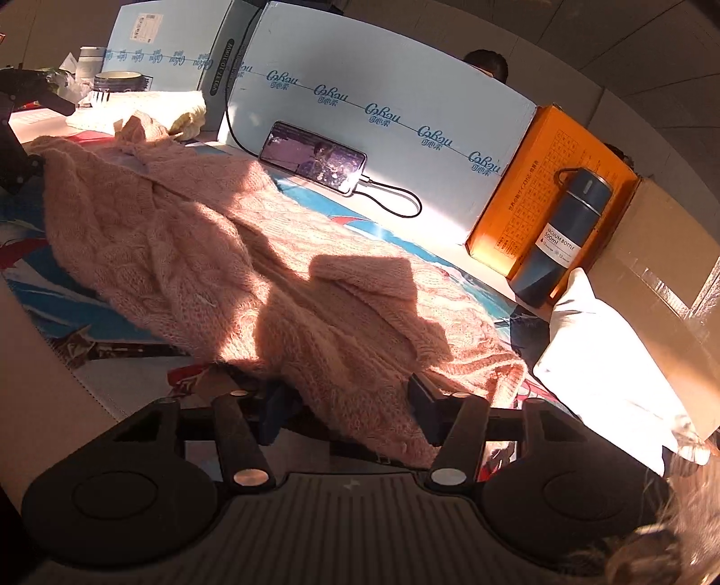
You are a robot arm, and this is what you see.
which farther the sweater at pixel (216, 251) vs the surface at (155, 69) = the surface at (155, 69)
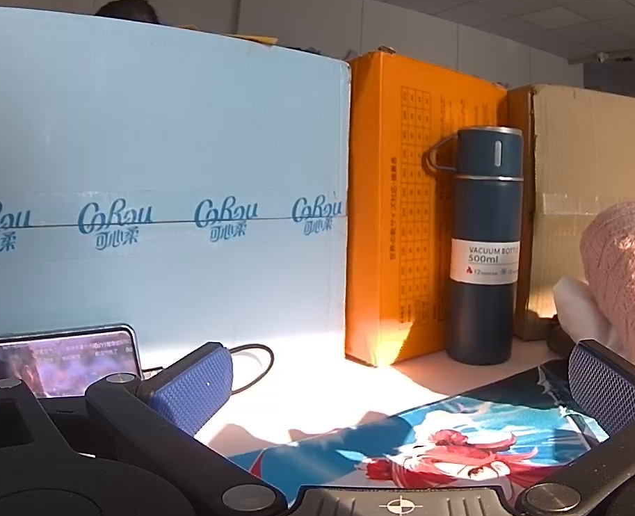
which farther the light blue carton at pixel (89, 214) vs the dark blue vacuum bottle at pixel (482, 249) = the dark blue vacuum bottle
